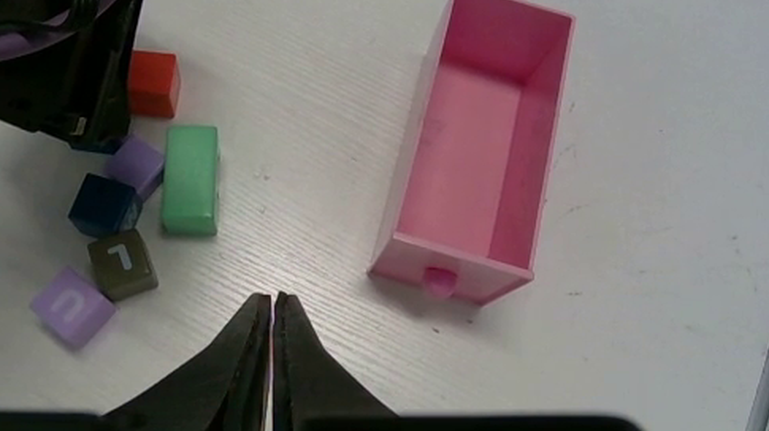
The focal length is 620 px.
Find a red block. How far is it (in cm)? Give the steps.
Location: (153, 76)
Edge pixels: (151, 115), (157, 52)
Span in the image = sqrt((157 - 151)^2 + (115 - 52)^2) = 63 px
Real span ≈ 3.9 cm
Distance = focal length * real span / span in the image = 620 * 3.9 / 63 = 38.4 cm
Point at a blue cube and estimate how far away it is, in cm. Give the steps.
Location: (107, 206)
Edge pixels: (78, 196), (135, 223)
Span in the image = sqrt((135 - 78)^2 + (223 - 196)^2) = 63 px
Real span ≈ 3.5 cm
Distance = focal length * real span / span in the image = 620 * 3.5 / 63 = 34.4 cm
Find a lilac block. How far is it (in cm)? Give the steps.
Location: (68, 306)
Edge pixels: (49, 285), (96, 332)
Span in the image = sqrt((96 - 49)^2 + (332 - 285)^2) = 66 px
Real span ≈ 3.6 cm
Distance = focal length * real span / span in the image = 620 * 3.6 / 66 = 33.8 cm
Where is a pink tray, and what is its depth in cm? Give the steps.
Location: (460, 230)
Edge pixels: (445, 297), (519, 2)
Span in the image = sqrt((519 - 445)^2 + (297 - 2)^2) = 304 px
Real span ≈ 18.1 cm
Distance = focal length * real span / span in the image = 620 * 18.1 / 304 = 36.9 cm
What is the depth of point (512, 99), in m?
0.42
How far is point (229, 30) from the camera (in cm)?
42.3
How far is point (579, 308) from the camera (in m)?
0.38
